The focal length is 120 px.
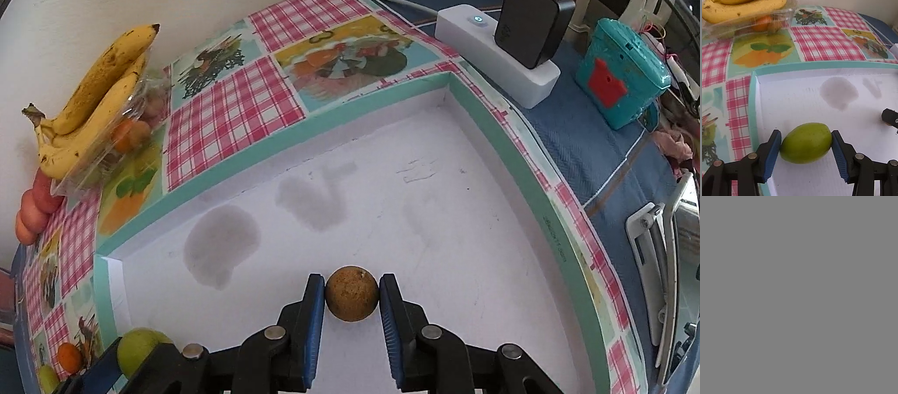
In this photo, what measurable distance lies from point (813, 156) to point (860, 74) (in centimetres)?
15.3

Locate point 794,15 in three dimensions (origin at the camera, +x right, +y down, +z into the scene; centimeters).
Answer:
(-1.6, -20.4, 25.4)

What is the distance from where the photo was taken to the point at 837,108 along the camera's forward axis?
0.15m

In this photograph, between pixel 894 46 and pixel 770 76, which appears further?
pixel 894 46

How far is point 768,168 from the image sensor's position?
2.74 inches

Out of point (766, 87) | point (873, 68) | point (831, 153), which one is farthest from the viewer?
point (873, 68)

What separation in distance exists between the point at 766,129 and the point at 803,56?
0.394 feet

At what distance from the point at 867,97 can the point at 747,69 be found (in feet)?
0.60

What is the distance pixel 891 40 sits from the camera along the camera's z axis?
290mm

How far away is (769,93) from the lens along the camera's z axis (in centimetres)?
15.1

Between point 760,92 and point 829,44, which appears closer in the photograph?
point 760,92

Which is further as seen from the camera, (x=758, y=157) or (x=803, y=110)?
(x=803, y=110)

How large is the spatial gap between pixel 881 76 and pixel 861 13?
322 millimetres

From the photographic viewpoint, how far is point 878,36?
0.28 m

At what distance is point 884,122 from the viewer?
0.15m

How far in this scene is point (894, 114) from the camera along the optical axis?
0.408 feet

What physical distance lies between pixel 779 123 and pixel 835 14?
33.2cm

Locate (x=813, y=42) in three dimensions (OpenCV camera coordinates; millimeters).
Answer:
(24, -99, 203)

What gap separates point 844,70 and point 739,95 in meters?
0.15

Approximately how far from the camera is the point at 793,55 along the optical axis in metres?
0.18

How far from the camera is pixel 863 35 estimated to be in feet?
0.84

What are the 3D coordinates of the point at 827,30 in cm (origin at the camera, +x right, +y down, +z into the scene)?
(6.0, -15.0, 23.8)

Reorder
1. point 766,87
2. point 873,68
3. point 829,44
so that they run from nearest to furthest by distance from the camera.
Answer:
point 766,87
point 873,68
point 829,44
